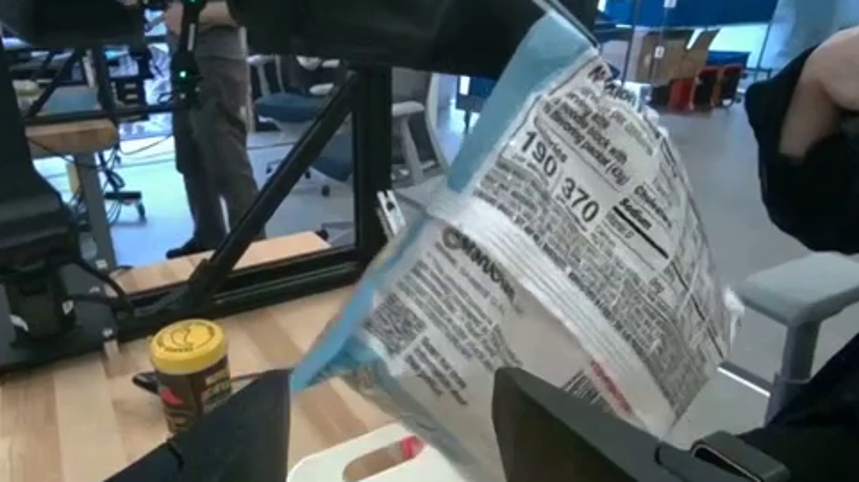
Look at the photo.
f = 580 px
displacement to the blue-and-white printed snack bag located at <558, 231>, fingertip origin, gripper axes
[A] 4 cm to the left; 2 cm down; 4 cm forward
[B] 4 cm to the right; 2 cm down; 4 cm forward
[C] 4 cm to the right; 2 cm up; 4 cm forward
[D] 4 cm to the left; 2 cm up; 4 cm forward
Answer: C
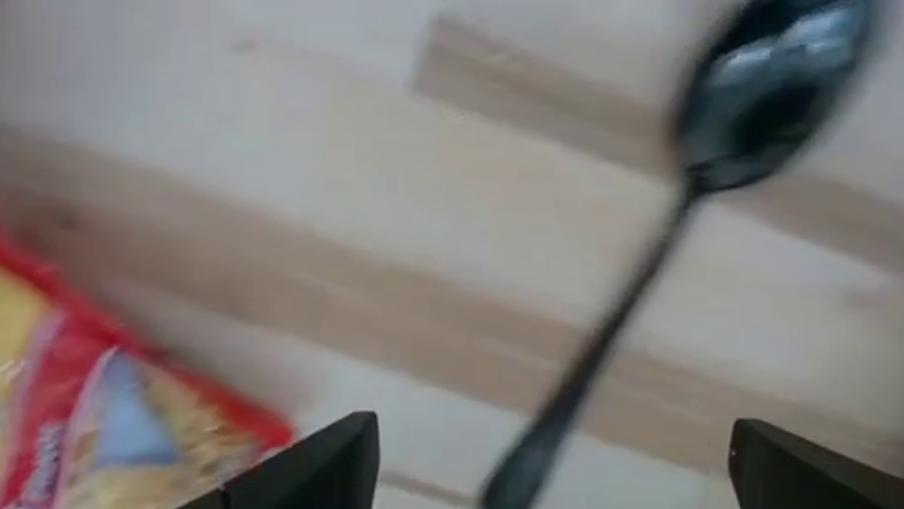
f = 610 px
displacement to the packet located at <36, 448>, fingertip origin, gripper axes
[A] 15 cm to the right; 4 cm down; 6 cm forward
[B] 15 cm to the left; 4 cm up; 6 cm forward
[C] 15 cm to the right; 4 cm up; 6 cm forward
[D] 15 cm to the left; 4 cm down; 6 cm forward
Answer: D
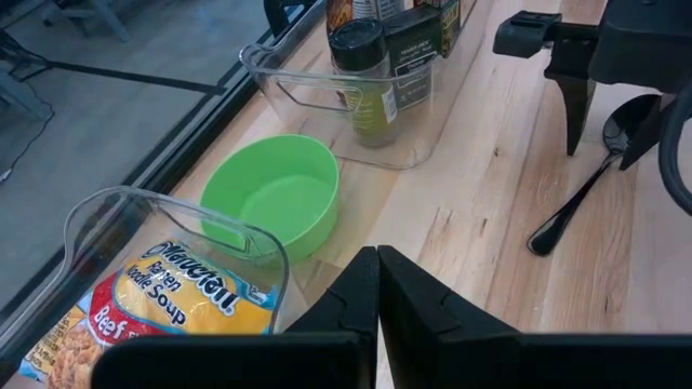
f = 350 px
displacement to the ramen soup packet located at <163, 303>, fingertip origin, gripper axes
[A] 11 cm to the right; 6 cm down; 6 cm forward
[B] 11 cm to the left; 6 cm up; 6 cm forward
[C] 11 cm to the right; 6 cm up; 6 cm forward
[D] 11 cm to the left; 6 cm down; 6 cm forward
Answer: D
